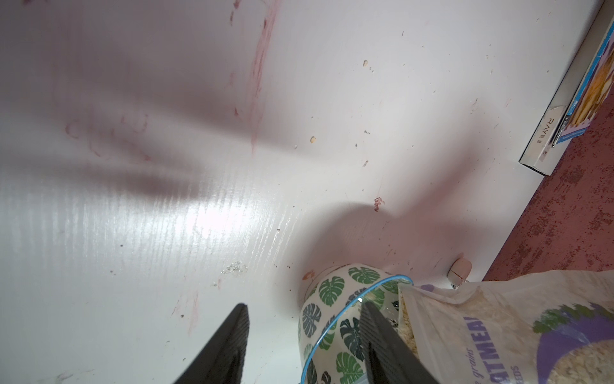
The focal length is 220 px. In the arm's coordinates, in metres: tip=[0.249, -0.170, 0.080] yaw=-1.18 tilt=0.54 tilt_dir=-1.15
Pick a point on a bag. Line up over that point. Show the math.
Bag: at (527, 330)
Going straight down, the gripper lands at: (253, 228)
Gap right in the picture ≈ 0.154 m
Gap up in the picture ≈ -0.065 m
Picture right, in the arm's axes = (cos(yaw), sin(yaw)) = (cos(-1.18), sin(-1.18)) = (0.381, -0.925)
Picture up, in the arm's axes = (-sin(yaw), cos(yaw)) = (0.925, 0.381)
Move = gap right * picture right + gap up * picture up = 0.154 * (0.381, -0.925) + (-0.065) * (0.925, 0.381) = (-0.001, -0.167) m
New position = tip + move = (0.249, -0.170) + (-0.001, -0.167) = (0.248, -0.337) m
Length of the move = sqrt((-0.001)^2 + (-0.167)^2) = 0.167 m
Lined up to begin with (within 0.02 m)? 0.167 >= 0.02, so no
